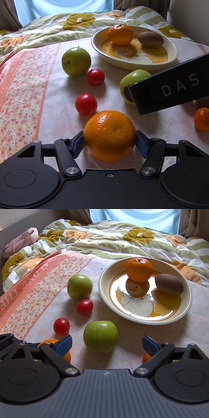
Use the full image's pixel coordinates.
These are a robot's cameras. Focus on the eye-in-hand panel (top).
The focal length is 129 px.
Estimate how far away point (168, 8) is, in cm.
100.9
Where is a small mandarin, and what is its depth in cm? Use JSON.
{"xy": [204, 119], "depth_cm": 15.1}
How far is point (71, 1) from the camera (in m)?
1.040
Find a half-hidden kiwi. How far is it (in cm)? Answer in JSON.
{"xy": [207, 100], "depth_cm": 16.7}
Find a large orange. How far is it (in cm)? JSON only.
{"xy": [110, 134], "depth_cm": 11.5}
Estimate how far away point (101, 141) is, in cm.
11.4
